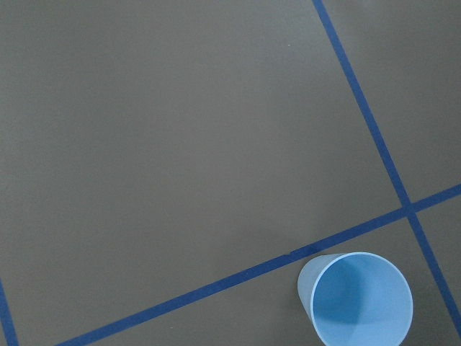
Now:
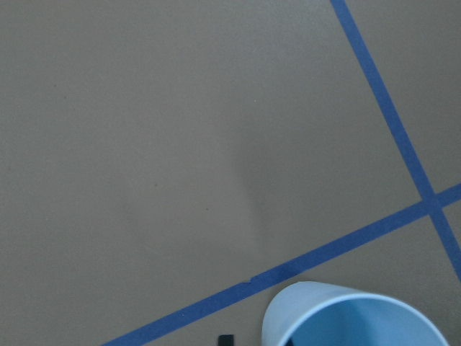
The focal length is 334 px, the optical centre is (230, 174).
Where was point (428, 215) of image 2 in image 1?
[406, 217]
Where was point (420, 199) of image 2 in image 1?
[401, 206]
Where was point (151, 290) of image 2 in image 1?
[227, 257]
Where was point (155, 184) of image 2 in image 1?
[231, 190]
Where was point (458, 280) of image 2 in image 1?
[425, 260]
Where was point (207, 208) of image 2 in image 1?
[263, 207]
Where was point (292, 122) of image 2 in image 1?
[318, 153]
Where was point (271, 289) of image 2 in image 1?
[303, 259]
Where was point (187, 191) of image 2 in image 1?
[251, 195]
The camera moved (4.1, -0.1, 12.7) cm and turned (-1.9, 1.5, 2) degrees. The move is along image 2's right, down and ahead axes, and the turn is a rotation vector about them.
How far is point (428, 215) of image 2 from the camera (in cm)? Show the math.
Match in image 1: (406, 217)
Lens distortion: small
With the camera's turn undone = (406, 217) rotated by (1.9, -1.5, -2) degrees = (396, 199)
Parallax in x = 396 - 428 = -32 px
Pixels from centre = 396 - 230 = 166 px
Depth = (focal length * move right - pixels from centre * move ahead) / parallax = (334 * 4.1 - 166 * 12.7) / (-32) = (1369.4 - 2108.2) / (-32) = -738.8 / (-32) = 23.1 cm
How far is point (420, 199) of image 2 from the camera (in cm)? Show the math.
Match in image 1: (401, 206)
Lens distortion: small
With the camera's turn undone = (401, 206) rotated by (1.9, -1.5, -2) degrees = (391, 189)
Parallax in x = 391 - 420 = -29 px
Pixels from centre = 391 - 230 = 161 px
Depth = (focal length * move right - pixels from centre * move ahead) / parallax = (334 * 4.1 - 161 * 12.7) / (-29) = (1369.4 - 2044.7) / (-29) = -675.3 / (-29) = 23.3 cm
